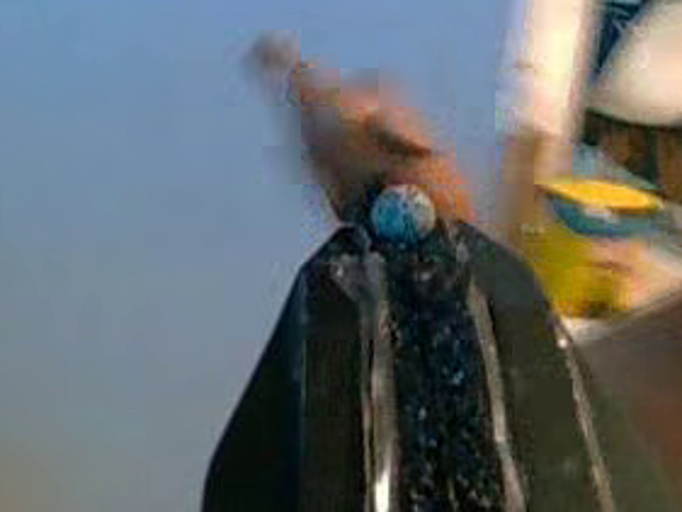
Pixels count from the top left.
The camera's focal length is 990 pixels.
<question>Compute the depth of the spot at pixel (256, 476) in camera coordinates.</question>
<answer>7.5 cm</answer>
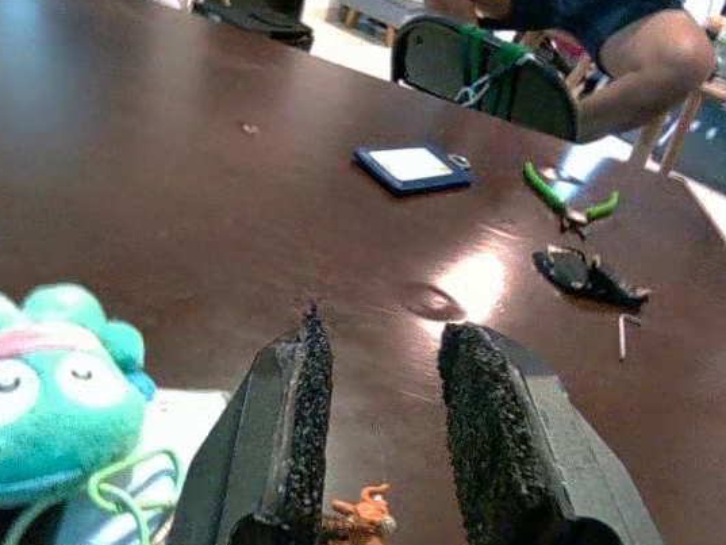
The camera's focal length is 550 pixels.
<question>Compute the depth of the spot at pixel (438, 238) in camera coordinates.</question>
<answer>42.8 cm</answer>
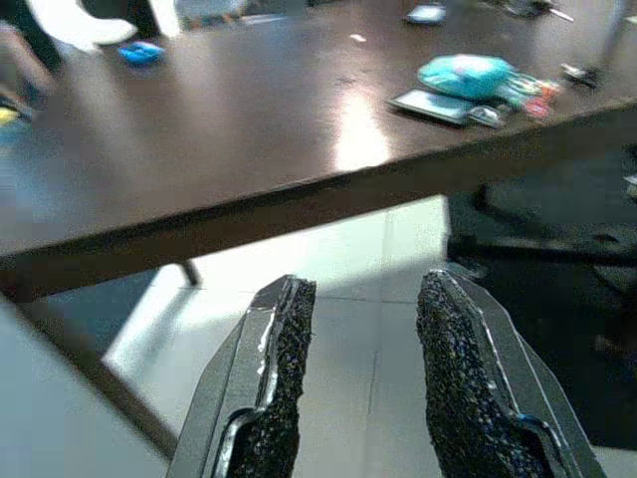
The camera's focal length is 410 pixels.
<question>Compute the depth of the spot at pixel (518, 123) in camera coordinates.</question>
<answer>39.1 cm</answer>
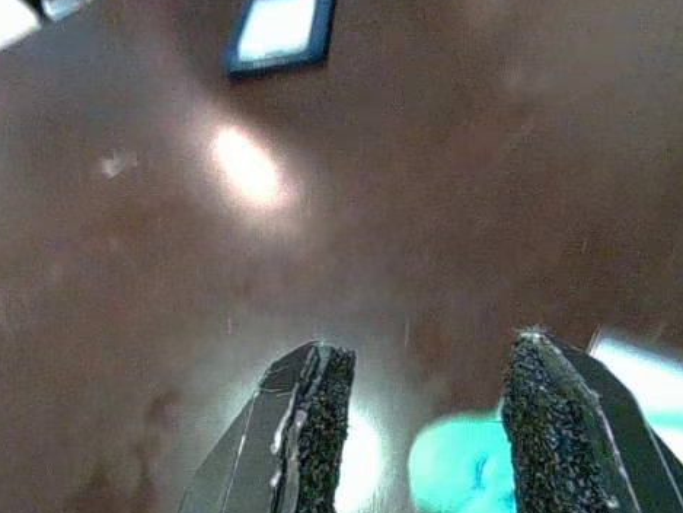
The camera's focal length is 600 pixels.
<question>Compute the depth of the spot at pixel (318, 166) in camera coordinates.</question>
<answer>32.2 cm</answer>
